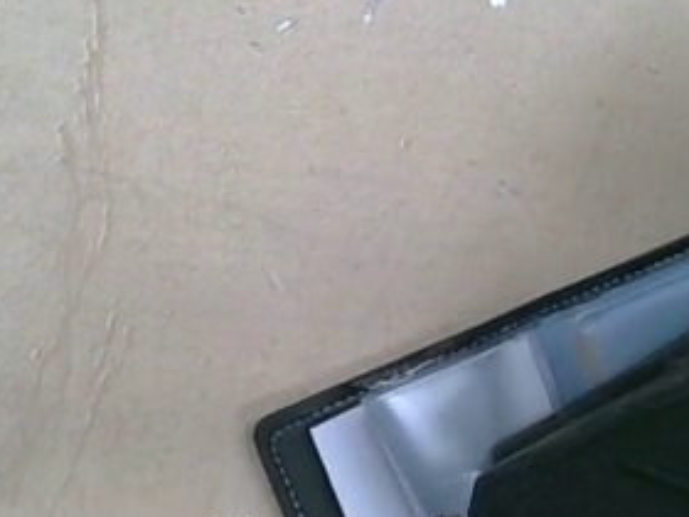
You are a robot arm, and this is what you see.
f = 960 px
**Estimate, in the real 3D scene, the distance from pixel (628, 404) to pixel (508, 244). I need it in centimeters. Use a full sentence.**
Going straight from pixel (628, 404) to pixel (508, 244) covers 6.0 cm.

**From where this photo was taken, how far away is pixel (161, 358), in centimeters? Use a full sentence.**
Looking through the camera, pixel (161, 358) is about 22.0 cm away.

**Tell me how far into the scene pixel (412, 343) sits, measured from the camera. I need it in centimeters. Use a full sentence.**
From the viewpoint of this photo, pixel (412, 343) is 23.3 cm away.

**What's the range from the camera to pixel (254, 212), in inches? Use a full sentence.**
Along the camera's viewing axis, pixel (254, 212) is 8.9 in out.

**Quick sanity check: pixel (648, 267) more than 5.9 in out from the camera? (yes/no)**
Yes.

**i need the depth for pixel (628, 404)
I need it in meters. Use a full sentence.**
Pixel (628, 404) sits 0.191 m from the camera.

